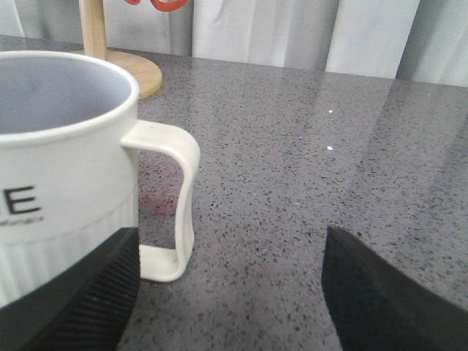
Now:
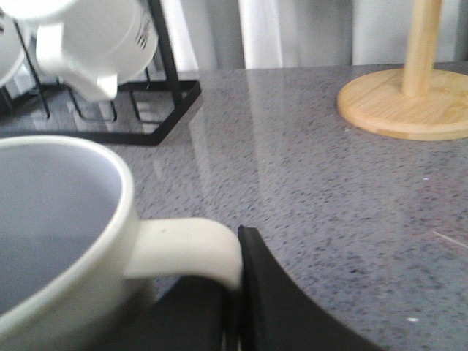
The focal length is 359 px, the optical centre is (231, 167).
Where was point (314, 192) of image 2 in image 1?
out of view
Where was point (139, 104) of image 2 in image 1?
out of view
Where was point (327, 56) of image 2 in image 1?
[71, 34]
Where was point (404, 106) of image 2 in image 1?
hidden
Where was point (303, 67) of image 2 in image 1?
[42, 40]
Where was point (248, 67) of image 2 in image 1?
out of view
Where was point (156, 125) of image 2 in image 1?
out of view
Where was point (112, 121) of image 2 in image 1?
out of view
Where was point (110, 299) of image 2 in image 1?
moved
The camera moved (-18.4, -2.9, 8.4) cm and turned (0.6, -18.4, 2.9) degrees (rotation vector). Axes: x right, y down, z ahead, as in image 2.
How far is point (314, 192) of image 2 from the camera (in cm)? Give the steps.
In image 1: out of view, so can't triangulate
Estimated depth: about 24.6 cm
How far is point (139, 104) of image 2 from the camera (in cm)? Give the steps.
In image 1: out of view, so can't triangulate
Estimated depth: about 39.2 cm
